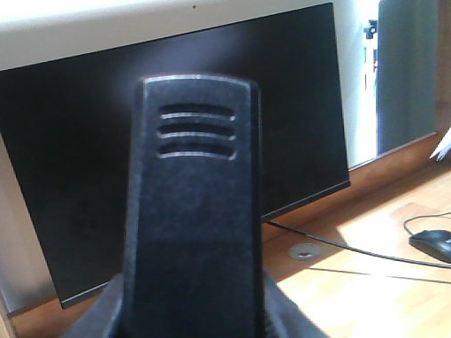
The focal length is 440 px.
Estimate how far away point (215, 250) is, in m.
0.096
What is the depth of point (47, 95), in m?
0.585
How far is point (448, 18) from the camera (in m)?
1.020
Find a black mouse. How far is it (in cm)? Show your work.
Location: (443, 245)
Edge pixels: (433, 257), (442, 230)
Apparent size = sqrt((442 - 433)**2 + (257 - 230)**2) = 28 px
Real size ~ 5.5 cm
Distance from the camera = focal length * real size / apparent size = 440 * 5.5 / 28 = 86.4 cm
